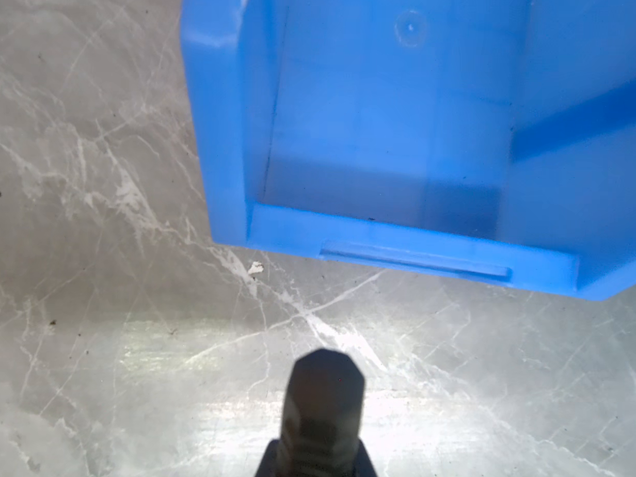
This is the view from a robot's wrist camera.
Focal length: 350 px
From this vantage point, how far off is pixel [153, 442] in millimeters? A rough figure will do. Reply in plain English.
=> Relative to the camera, pixel [153, 442] sits at a depth of 171mm.
whats closer to the camera pixel [9, 329] or pixel [517, 468]
Reply in plain English.
=> In the depth comparison of pixel [9, 329] and pixel [517, 468], the closer one is pixel [9, 329].
Distance from camera: which is greater, pixel [496, 371] or pixel [604, 126]? Reply in plain English.
=> Comparing pixel [604, 126] and pixel [496, 371], the more distant object is pixel [496, 371].
Is pixel [518, 270] more in the foreground than pixel [76, 193]? True or false?
=> true
Distance between pixel [153, 442] and pixel [9, 329] please
(in millimeters) A rough figure will do. Reply in plain English.
=> The distance from pixel [153, 442] to pixel [9, 329] is 86mm.
